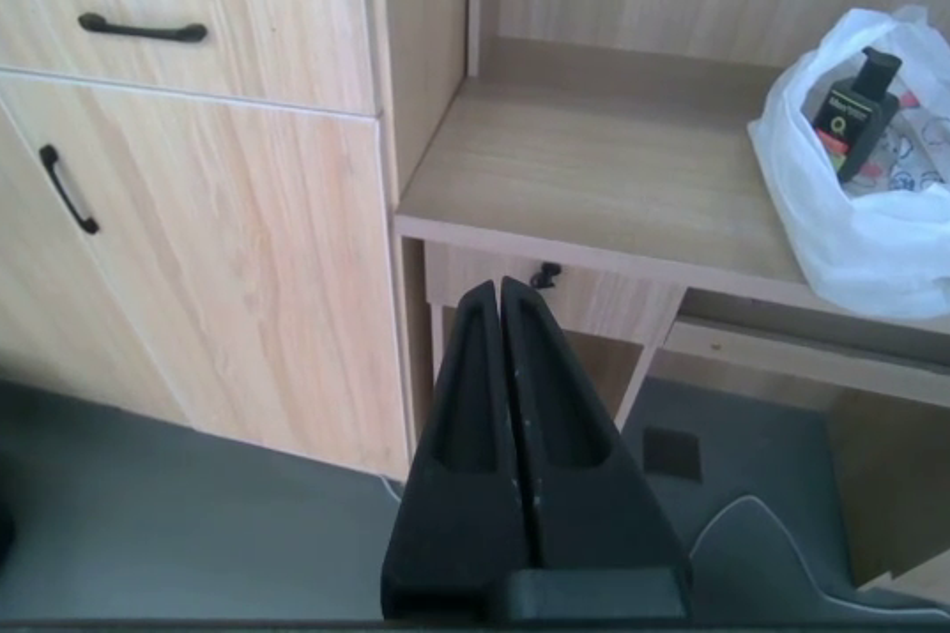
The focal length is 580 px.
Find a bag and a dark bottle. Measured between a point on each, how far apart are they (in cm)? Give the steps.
Bag: at (894, 236), depth ≈ 42.0 cm
Dark bottle: at (858, 108), depth ≈ 52.2 cm
Offset across the image ≈ 14.1 cm
Depth offset = 52.2 - 42.0 = 10.2 cm
Distance = sqrt(offset across the image^2 + depth offset^2) = sqrt(14.1^2 + 10.2^2) = 17.4 cm
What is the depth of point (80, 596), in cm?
85.2
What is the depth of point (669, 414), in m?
1.061
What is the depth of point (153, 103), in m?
0.507
